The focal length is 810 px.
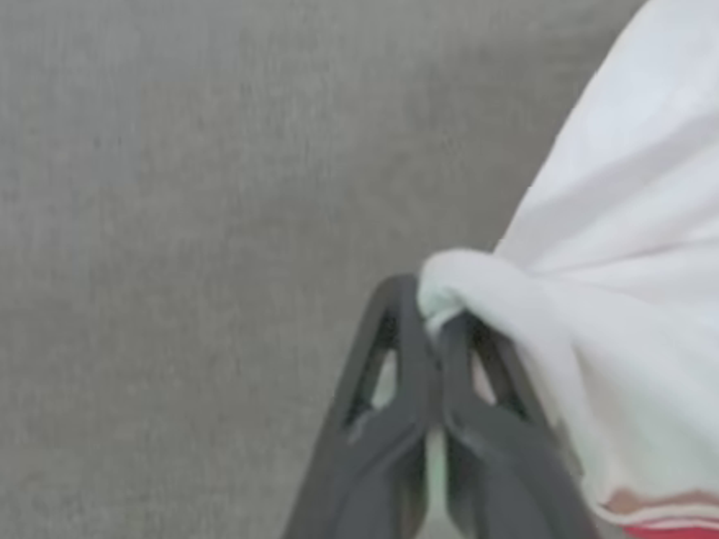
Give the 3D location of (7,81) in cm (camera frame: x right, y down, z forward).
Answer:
(-12.8, -6.9, 29.6)

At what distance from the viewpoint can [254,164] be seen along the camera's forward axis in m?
0.275

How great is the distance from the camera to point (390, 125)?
0.889 ft

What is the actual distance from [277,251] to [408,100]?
0.068 meters

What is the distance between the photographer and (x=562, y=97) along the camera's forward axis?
0.265 meters

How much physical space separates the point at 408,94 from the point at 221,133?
0.066 meters

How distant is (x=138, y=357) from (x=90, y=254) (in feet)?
0.129

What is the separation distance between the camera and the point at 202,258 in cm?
27.0

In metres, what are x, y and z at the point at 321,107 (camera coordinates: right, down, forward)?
(-0.013, -0.056, 0.276)

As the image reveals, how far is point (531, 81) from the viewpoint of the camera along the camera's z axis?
26.8cm

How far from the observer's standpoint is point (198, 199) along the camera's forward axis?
10.80 inches

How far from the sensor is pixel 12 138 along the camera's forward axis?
0.290 meters

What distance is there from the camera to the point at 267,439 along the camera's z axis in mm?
255

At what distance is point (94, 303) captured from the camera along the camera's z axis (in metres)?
0.272

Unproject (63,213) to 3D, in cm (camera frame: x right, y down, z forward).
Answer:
(-10.0, -2.0, 28.1)
